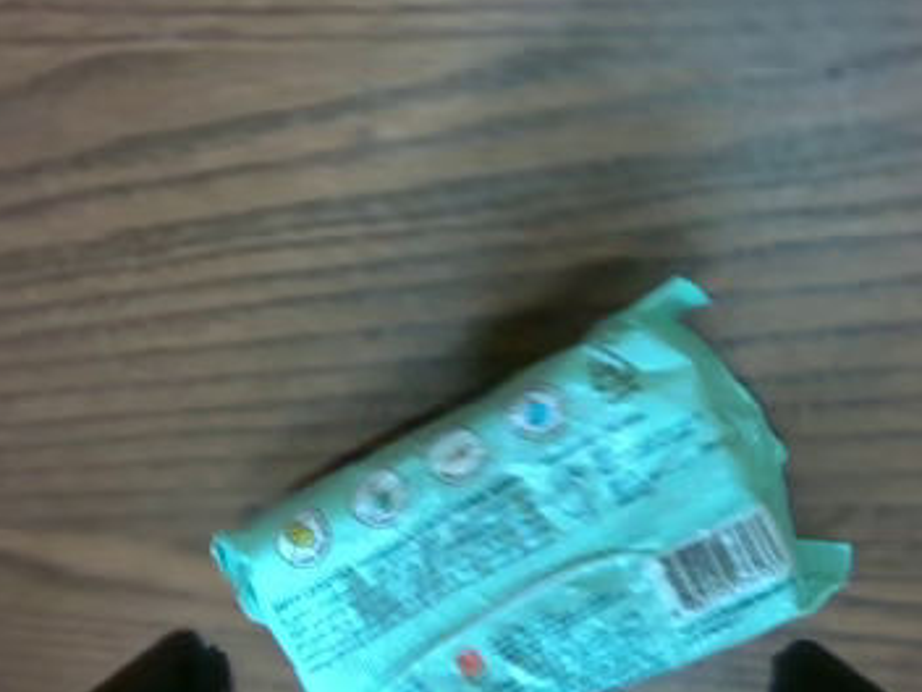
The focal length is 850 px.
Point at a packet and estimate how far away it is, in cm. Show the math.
Location: (551, 551)
Endpoints: (307, 690), (770, 430)
Size in pixels = sqrt((770 - 307)^2 + (690 - 430)^2) = 531 px
Actual size: about 11.7 cm
Depth = focal length * actual size / size in pixels = 850 * 11.7 / 531 = 18.7 cm
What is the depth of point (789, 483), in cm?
19.5
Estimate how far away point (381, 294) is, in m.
0.198
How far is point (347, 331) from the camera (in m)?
0.201
